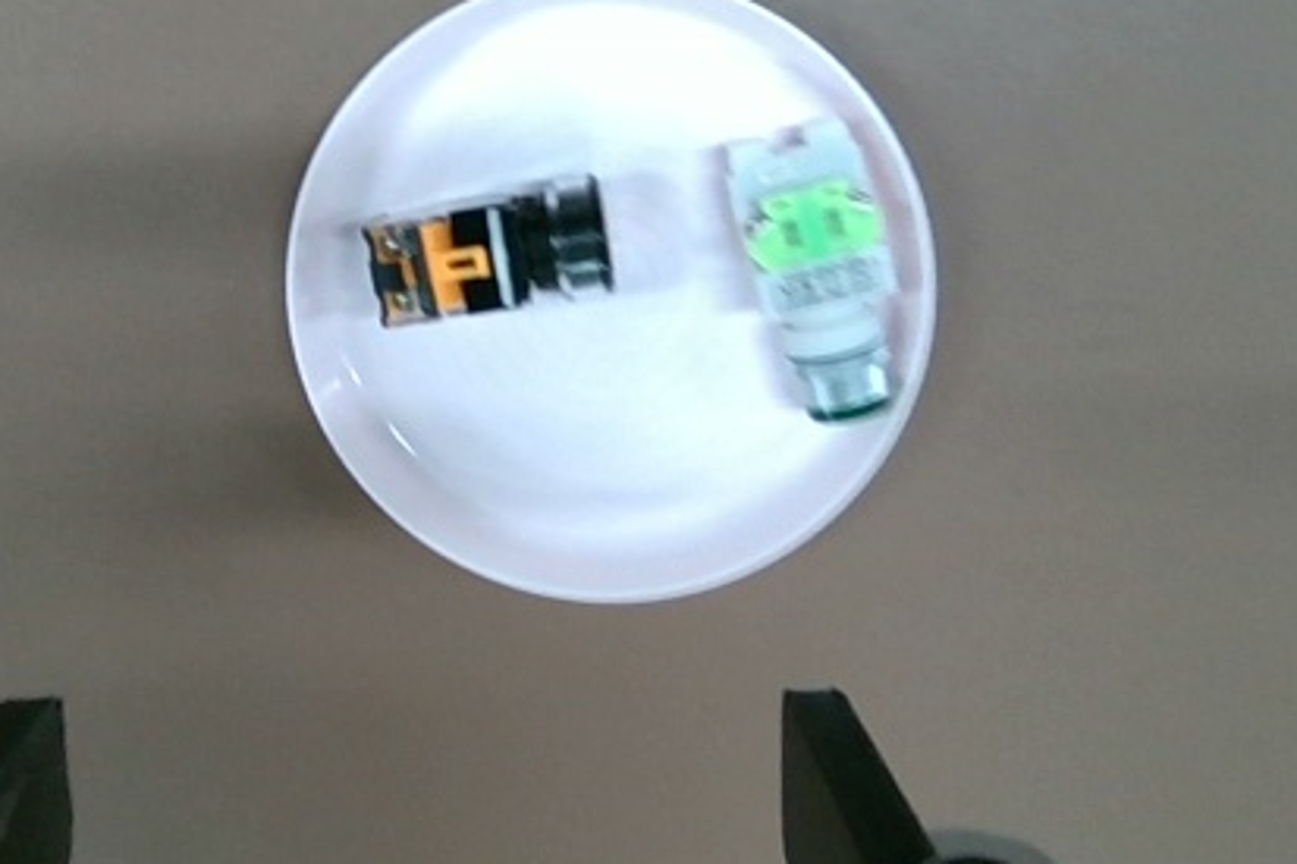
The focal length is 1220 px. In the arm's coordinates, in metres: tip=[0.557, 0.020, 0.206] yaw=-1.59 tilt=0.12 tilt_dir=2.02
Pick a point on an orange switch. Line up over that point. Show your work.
Orange switch: at (485, 262)
Spot straight below the gripper: (534, 354)
Offset right in the picture ≈ -0.012 m
Offset up in the picture ≈ 0.033 m
Picture right, in the arm's axes = (cos(yaw), sin(yaw)) = (cos(-1.59), sin(-1.59)) = (-0.019, -1.000)
Picture up, in the arm's axes = (-sin(yaw), cos(yaw)) = (1.000, -0.019)
Move = offset right × picture right + offset up × picture up = -0.012 × (-0.019, -1.000) + 0.033 × (1.000, -0.019) = (0.033, 0.011) m
Goal = tip + move = (0.557, 0.020) + (0.033, 0.011) = (0.590, 0.031) m
Length of the move = √(0.033² + 0.011²) = 0.035 m
Lined up already (within 0.02 m)? 0.035 ≥ 0.02, so no
